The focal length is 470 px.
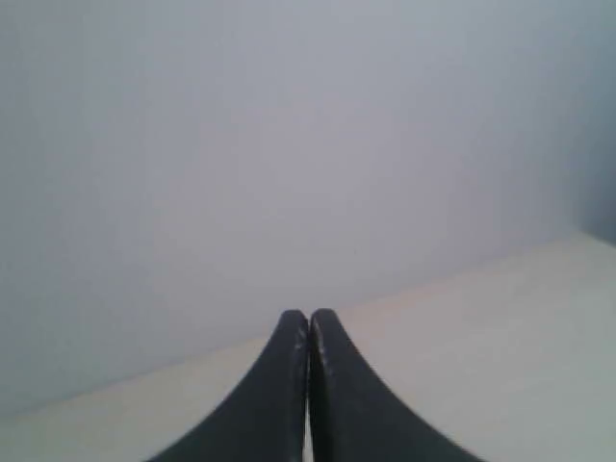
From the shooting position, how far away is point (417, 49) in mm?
600

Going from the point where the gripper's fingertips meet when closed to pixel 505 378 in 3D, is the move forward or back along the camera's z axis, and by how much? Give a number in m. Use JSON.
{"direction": "forward", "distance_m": 0.359}

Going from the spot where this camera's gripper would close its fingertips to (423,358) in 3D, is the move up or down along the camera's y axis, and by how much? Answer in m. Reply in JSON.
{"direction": "down", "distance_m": 0.133}

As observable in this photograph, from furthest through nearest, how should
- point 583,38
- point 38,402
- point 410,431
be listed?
point 38,402 → point 583,38 → point 410,431

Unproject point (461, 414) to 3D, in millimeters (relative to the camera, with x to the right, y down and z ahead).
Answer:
(145, 188, 447)

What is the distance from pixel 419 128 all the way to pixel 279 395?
0.593 m

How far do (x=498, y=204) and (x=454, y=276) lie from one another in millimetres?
123

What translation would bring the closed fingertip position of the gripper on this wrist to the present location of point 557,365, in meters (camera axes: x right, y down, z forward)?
(0.249, 0.118, 0.357)

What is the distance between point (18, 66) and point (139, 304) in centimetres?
33.4

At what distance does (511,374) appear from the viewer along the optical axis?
0.481m

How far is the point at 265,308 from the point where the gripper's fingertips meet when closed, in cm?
57.5

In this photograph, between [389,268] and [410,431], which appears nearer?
[410,431]

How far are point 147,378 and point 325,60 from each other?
1.644 ft

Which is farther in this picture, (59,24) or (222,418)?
(59,24)

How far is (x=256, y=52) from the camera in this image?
579 millimetres

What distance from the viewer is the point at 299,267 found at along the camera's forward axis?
0.670 m

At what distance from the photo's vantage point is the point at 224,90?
590mm

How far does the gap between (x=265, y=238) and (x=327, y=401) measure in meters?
0.578

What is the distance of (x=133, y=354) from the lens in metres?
0.686

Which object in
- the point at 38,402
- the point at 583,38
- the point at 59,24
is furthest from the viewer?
the point at 38,402

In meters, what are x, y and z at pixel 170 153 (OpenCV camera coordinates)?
(-0.172, -0.075, 0.605)

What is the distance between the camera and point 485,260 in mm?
702

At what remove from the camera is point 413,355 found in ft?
1.825

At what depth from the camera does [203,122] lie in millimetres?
598

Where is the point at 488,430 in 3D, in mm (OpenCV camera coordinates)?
(160, 191, 421)

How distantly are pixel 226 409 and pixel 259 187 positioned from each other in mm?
562

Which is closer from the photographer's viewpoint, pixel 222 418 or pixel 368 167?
pixel 222 418
